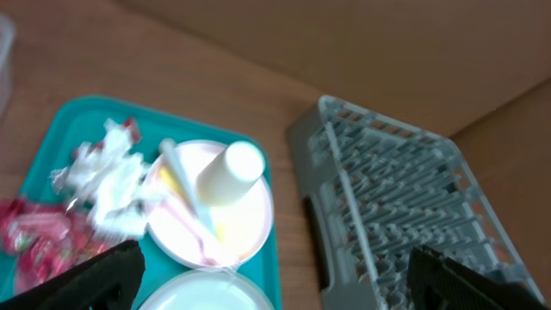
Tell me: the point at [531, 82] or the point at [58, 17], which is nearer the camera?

point at [58, 17]

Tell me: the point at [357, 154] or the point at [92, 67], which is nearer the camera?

point at [92, 67]

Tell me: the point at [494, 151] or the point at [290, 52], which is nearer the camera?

point at [290, 52]

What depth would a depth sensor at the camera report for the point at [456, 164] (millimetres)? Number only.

743

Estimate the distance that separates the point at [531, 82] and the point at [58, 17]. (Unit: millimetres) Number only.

1125

